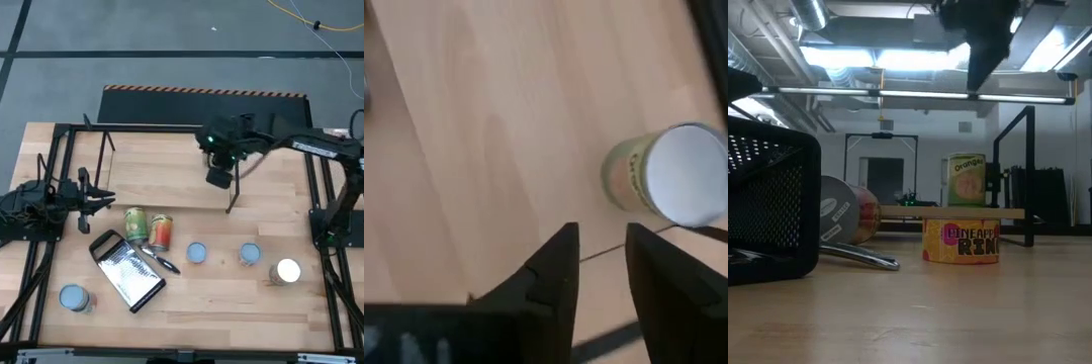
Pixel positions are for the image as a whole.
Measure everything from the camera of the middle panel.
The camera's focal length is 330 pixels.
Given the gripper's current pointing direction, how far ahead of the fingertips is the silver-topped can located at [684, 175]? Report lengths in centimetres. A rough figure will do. About 11 centimetres.
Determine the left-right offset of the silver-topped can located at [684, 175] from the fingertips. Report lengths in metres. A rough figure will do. Roughly 0.06 metres right.
